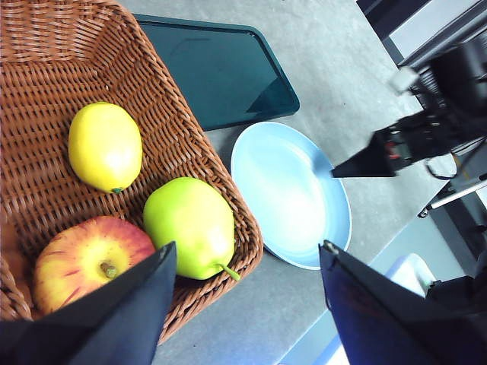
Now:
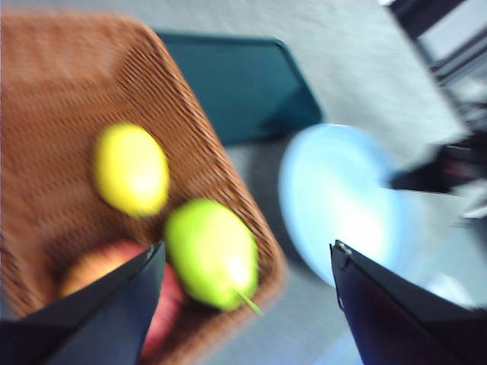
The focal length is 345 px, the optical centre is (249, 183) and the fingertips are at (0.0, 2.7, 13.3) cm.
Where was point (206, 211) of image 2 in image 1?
[187, 187]
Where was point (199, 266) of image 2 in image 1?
[180, 240]
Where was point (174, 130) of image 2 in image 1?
[152, 110]
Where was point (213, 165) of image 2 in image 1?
[193, 145]
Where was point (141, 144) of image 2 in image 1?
[117, 120]
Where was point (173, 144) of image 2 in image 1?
[150, 124]
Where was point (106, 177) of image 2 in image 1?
[81, 154]
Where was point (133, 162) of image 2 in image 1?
[109, 138]
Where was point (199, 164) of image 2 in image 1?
[178, 144]
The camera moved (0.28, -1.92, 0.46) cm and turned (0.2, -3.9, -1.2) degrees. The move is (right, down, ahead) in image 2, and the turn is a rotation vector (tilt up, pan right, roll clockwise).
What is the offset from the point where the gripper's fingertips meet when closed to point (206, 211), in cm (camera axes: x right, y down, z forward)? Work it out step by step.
In image 1: (187, 187)
Lens distortion: small
Corrected for the turn = (187, 187) rotated by (-0.2, 3.9, 1.2) degrees = (211, 187)
Parallax in y = 187 - 211 = -24 px
Pixels from centre = 187 - 183 = 4 px
Depth = (focal length * move down - pixels from centre * move ahead) / parallax = (345 * (-1.92) - 4 * 0.46) / (-24) = (-662.4 - 1.84) / (-24) = -664.24 / (-24) = 27.7 cm
Right of the camera = (x - centre x) * depth / focal length = (206 - 249) * 27.7 / 345 = -3.5 cm
Down from the camera = (y - centre y) * depth / focal length = (211 - 183) * 27.7 / 345 = 2.2 cm
From the fingertips = (right, down, depth) - fingertips = (-3.5, 2.2, 27.7) - (0.0, 2.7, 13.3) = (-3.5, -0.5, 14.4) cm
Would closing now pinch that exact spot? no
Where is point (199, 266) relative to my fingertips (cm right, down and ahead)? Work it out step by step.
In image 1: (180, 240)
Lens distortion: small
Corrected for the turn = (180, 240) rotated by (-0.2, 3.9, 1.2) degrees = (203, 239)
Parallax in y = 239 - 266 = -27 px
Pixels from centre = 239 - 183 = 56 px
Depth = (focal length * move down - pixels from centre * move ahead) / parallax = (345 * (-1.92) - 56 * 0.46) / (-27) = (-662.4 - 25.76) / (-27) = -688.16 / (-27) = 25.5 cm
Right of the camera = (x - centre x) * depth / focal length = (199 - 249) * 25.5 / 345 = -3.7 cm
Down from the camera = (y - centre y) * depth / focal length = (266 - 183) * 25.5 / 345 = 6.1 cm
From the fingertips = (right, down, depth) - fingertips = (-3.7, 6.1, 25.5) - (0.0, 2.7, 13.3) = (-3.7, 3.4, 12.2) cm
Would closing now pinch that exact spot? no
